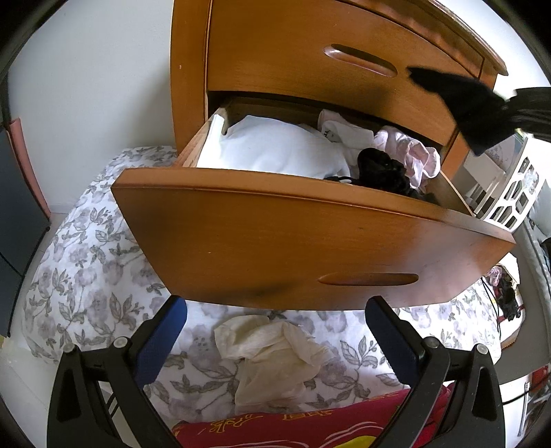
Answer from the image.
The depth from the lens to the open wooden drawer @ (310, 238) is 12.2 cm.
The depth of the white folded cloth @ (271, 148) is 21.4 cm.
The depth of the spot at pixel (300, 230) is 11.6 cm.
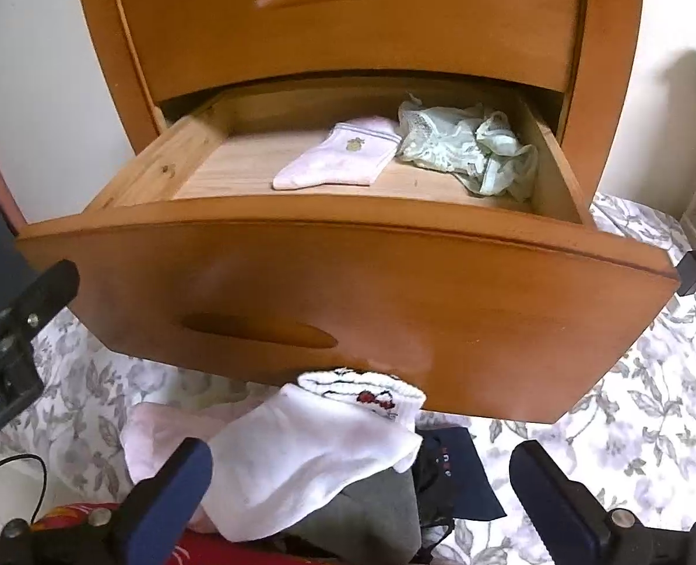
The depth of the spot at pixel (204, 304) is 18.2 cm.
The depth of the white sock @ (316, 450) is 19.1 cm.
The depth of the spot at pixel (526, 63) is 21.4 cm.
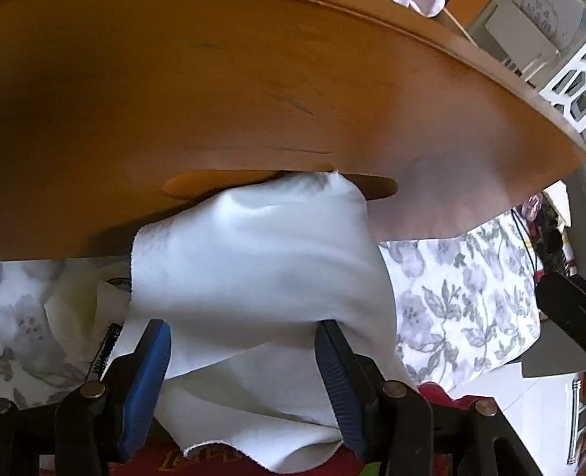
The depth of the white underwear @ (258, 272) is 12.3 cm.
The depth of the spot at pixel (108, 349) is 21.1 cm.
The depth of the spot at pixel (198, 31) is 5.2 cm.
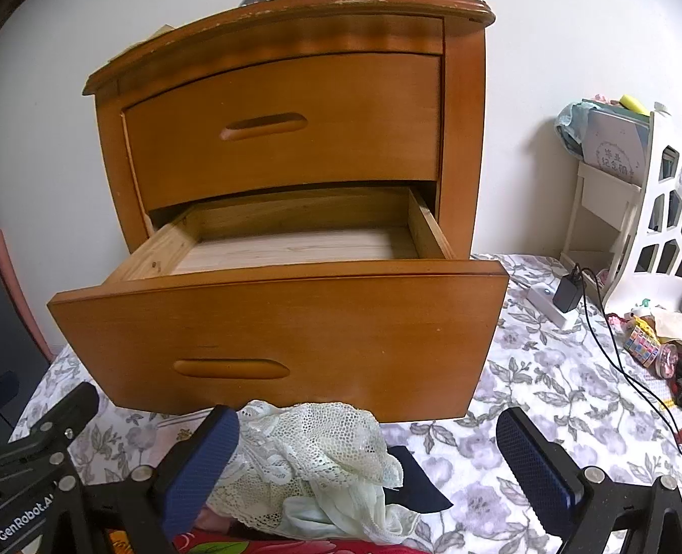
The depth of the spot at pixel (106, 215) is 76.0 cm.
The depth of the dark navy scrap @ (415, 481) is 28.2 cm.
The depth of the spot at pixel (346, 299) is 18.0 cm.
